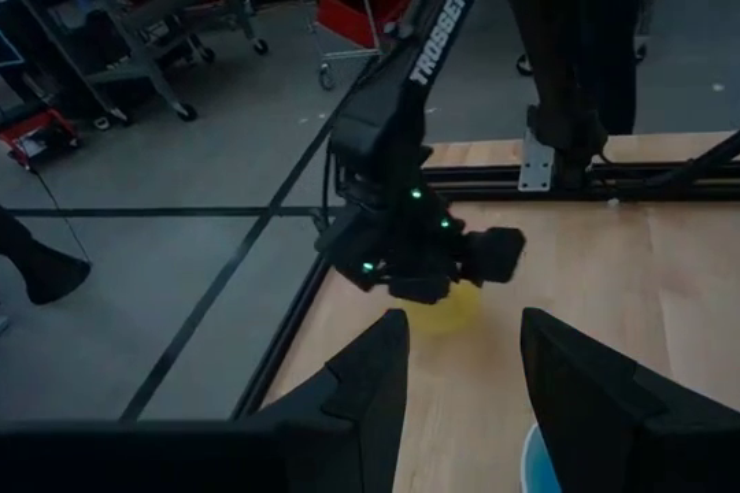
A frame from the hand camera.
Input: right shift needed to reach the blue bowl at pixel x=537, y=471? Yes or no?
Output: yes
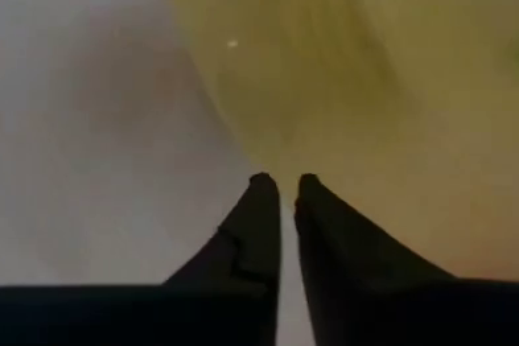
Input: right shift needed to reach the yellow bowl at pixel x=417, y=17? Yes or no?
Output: yes
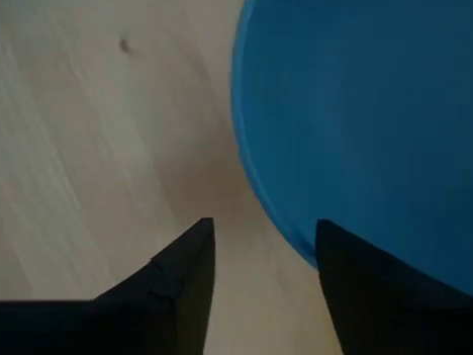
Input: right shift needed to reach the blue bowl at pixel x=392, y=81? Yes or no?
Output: yes
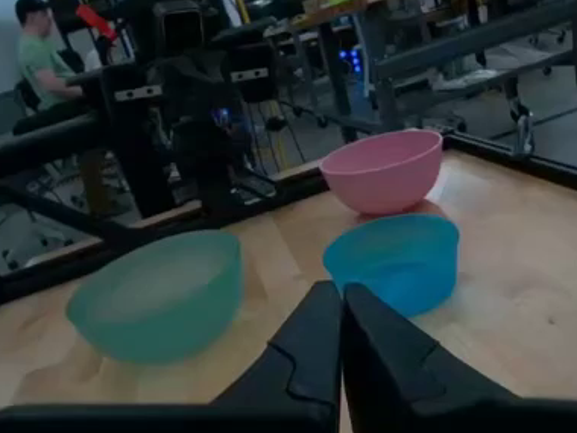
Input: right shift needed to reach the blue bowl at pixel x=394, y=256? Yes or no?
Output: yes
